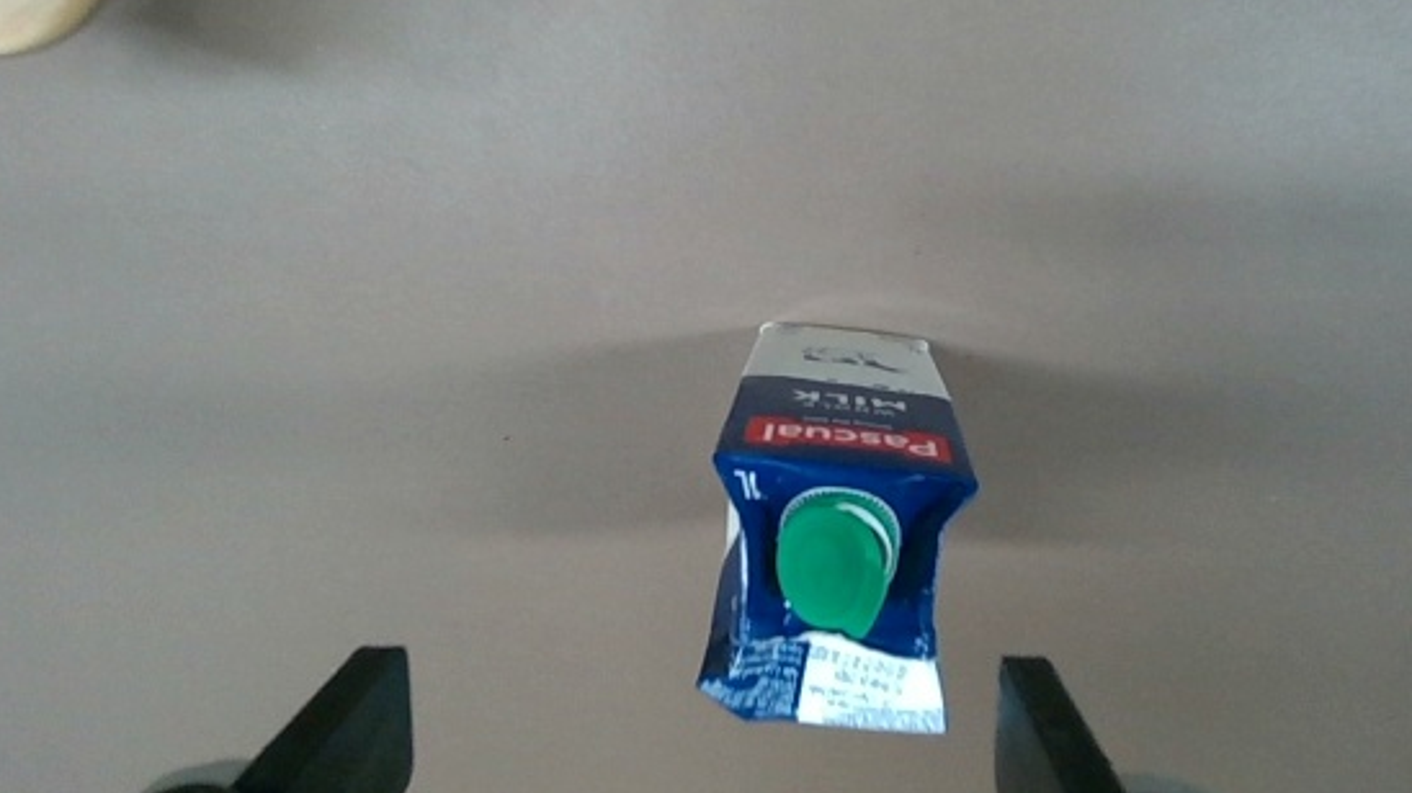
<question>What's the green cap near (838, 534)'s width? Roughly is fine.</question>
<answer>0.03 meters</answer>
